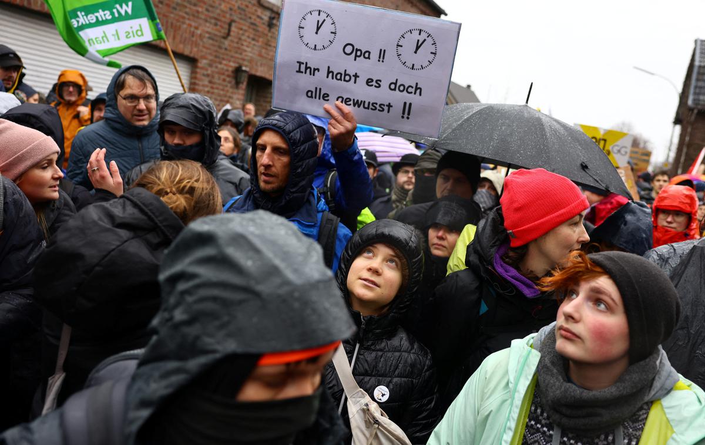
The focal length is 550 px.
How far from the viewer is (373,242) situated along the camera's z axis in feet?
8.50

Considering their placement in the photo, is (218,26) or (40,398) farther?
(218,26)

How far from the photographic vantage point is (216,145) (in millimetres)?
3715

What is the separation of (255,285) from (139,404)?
330 mm

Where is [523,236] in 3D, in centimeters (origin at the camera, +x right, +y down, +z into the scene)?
(82, 7, 261)

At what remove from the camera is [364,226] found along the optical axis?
2691mm

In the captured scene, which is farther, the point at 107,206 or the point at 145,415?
the point at 107,206

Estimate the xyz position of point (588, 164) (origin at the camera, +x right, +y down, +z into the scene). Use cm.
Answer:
(146, -36, 338)

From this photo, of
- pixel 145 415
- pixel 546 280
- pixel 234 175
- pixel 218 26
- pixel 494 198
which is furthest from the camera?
pixel 218 26

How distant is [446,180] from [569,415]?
2.65 meters

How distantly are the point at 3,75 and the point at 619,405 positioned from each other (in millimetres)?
6169

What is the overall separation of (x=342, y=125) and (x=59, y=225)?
4.73 ft

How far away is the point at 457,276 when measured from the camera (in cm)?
272

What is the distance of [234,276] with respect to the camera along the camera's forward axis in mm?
978

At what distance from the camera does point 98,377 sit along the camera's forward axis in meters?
1.27

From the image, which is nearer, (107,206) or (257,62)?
(107,206)

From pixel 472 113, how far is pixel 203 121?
1.78m

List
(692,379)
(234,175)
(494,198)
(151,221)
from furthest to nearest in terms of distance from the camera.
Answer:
(494,198) > (234,175) > (692,379) > (151,221)

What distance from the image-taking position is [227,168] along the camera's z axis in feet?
12.7

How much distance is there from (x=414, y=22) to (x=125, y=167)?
7.51ft

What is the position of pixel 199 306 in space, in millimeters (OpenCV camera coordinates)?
(-277, 151, 985)

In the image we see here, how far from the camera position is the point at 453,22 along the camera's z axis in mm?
2771

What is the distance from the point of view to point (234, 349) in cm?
96
